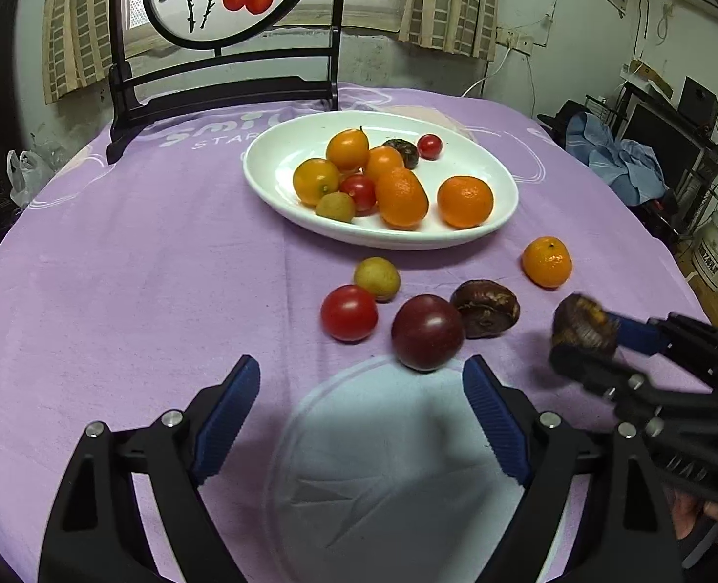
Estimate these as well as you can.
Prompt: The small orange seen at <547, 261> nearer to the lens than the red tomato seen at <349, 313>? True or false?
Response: false

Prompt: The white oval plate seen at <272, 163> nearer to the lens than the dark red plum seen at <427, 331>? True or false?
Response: false

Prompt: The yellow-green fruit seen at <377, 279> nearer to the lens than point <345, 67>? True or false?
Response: true

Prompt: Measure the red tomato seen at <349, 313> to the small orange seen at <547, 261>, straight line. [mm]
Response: 156 millimetres

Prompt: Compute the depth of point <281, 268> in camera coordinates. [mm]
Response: 191 millimetres

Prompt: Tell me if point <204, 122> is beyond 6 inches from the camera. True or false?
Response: true

